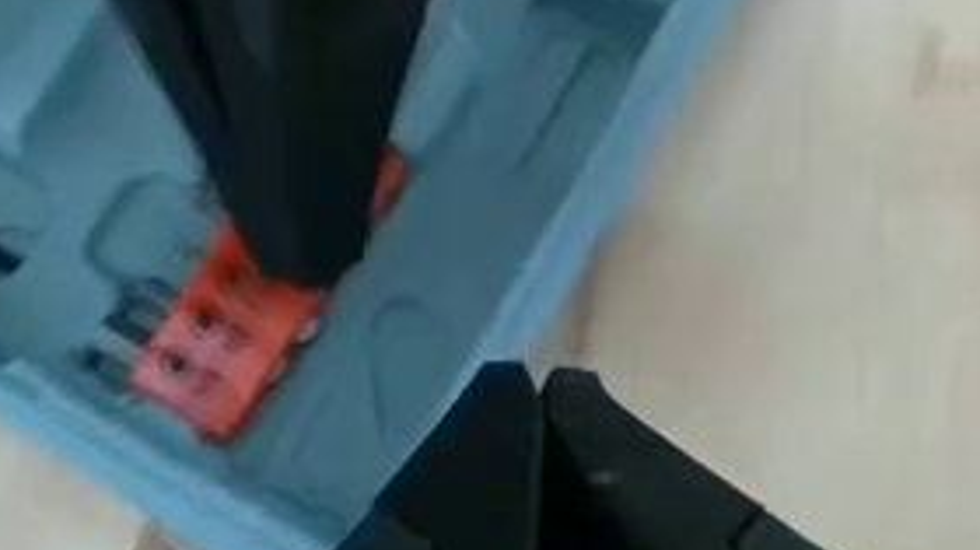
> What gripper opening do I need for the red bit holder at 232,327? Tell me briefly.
Looks like 2.0 centimeters.
